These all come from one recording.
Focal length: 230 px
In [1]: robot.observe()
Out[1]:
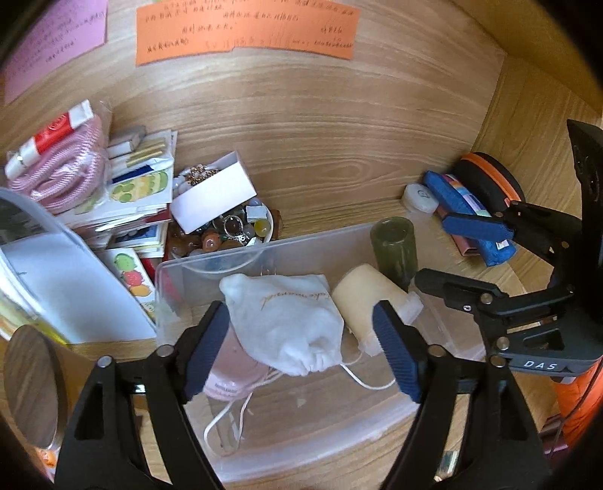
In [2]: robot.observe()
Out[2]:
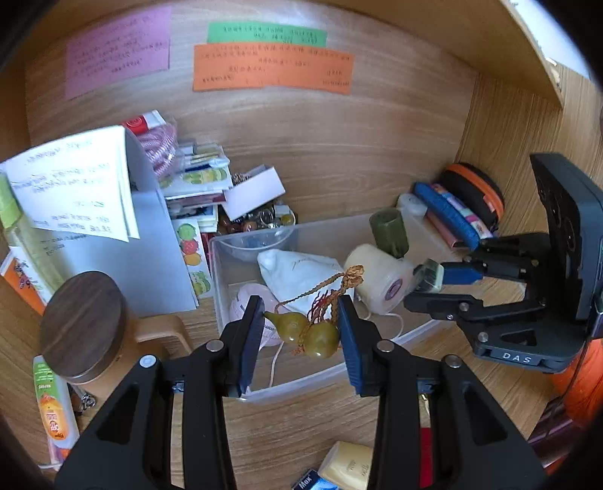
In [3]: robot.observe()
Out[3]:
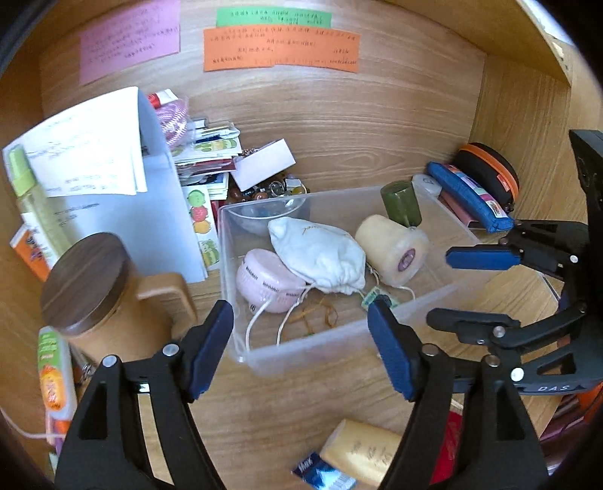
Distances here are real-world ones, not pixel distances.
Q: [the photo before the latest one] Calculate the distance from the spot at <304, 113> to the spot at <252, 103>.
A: Roughly 73 millimeters.
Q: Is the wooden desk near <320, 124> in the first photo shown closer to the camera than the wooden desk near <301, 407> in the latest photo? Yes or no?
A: No.
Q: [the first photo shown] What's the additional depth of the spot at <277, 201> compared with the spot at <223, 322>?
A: Roughly 190 millimeters.
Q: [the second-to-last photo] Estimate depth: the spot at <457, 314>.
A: Roughly 122 millimeters.
